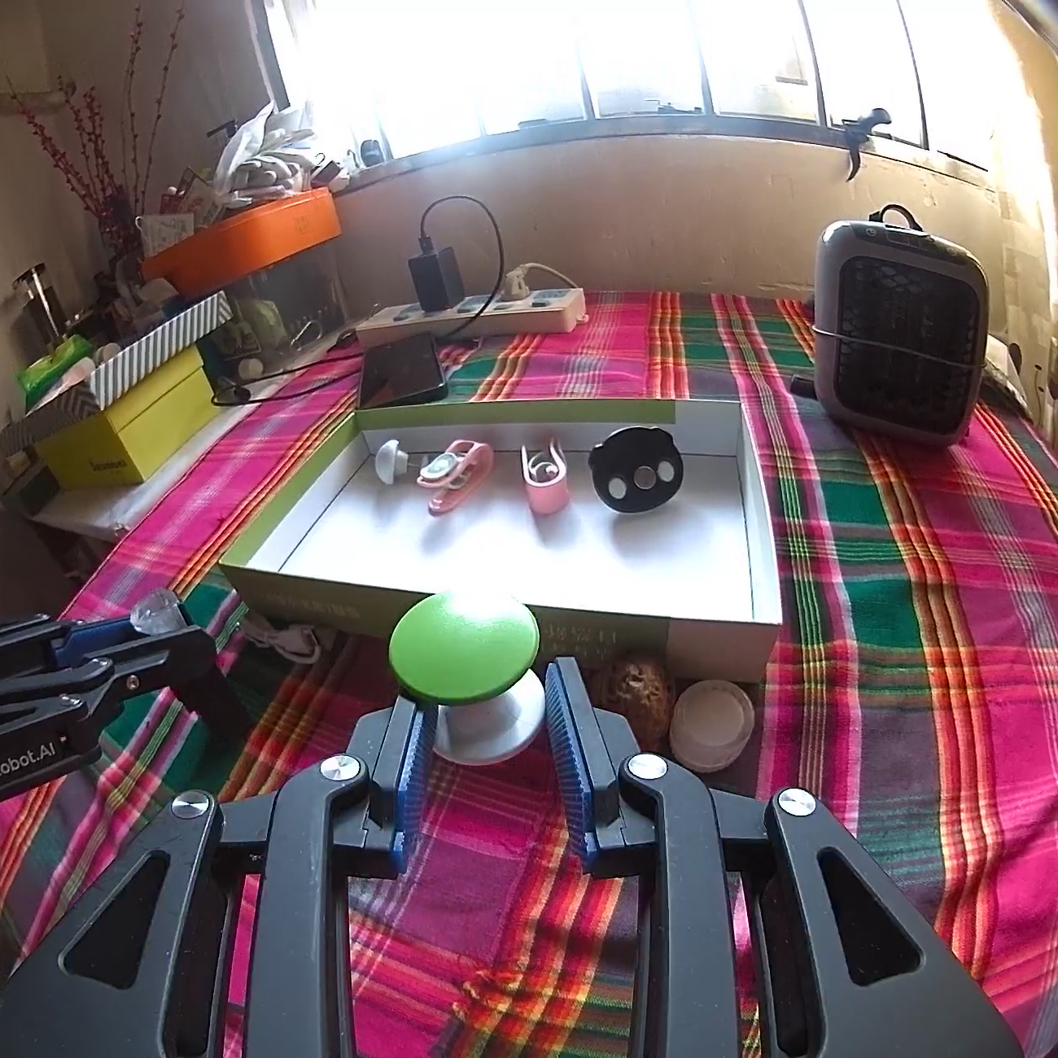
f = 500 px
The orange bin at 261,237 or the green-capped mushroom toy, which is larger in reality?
the orange bin

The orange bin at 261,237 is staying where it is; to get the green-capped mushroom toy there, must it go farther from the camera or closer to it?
farther

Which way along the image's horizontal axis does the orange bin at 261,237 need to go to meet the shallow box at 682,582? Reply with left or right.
right

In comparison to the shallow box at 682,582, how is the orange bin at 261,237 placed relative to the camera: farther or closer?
farther

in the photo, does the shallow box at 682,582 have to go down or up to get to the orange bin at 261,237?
up

